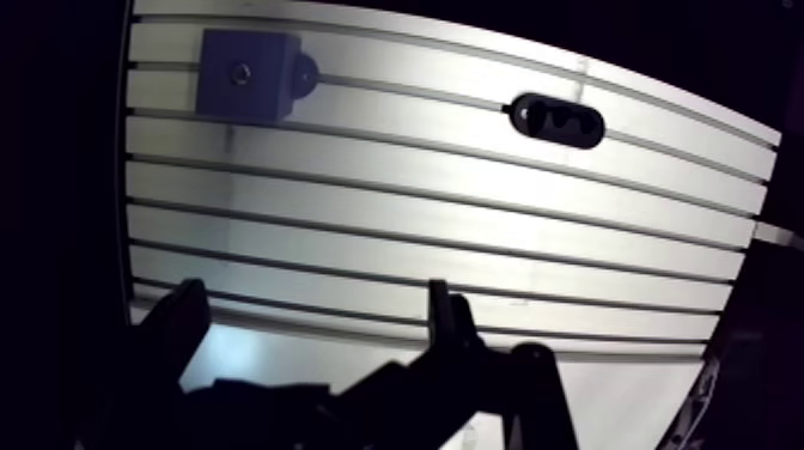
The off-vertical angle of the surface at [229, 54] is 90 deg.
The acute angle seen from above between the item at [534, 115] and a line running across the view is 9 deg.
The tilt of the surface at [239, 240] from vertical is 90 deg.
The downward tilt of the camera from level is 70 deg.
